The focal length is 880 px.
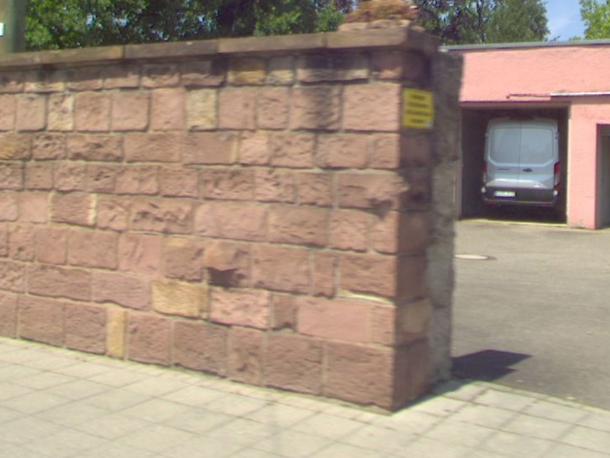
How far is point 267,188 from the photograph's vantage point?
5152 millimetres

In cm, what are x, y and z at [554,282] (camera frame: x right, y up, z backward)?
(303, -62, -1063)

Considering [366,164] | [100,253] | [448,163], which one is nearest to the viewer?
[366,164]

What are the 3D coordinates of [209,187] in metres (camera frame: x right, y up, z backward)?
(-0.57, 0.25, -5.39)

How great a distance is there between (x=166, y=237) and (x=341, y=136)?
1.41 metres

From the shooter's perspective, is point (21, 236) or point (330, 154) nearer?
point (330, 154)

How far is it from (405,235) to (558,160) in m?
17.0

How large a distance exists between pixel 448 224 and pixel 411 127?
794 mm

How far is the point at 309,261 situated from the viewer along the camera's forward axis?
4.97m

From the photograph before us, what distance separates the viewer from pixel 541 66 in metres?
19.8

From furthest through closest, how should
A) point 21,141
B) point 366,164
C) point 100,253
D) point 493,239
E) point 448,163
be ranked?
point 493,239
point 21,141
point 100,253
point 448,163
point 366,164

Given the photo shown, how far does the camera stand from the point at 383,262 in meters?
4.70

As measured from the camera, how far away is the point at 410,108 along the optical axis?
15.3ft

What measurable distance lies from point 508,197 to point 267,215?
16821 mm

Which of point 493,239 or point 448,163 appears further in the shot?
point 493,239

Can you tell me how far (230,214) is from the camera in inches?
209

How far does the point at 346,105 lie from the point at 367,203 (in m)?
0.53

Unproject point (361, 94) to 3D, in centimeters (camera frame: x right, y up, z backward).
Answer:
(31, 70, -473)

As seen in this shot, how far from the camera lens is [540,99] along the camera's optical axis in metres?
19.9

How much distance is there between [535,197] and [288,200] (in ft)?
55.5

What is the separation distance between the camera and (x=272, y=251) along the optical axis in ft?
16.7

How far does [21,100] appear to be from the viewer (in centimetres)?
638

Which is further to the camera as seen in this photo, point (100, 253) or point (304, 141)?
point (100, 253)
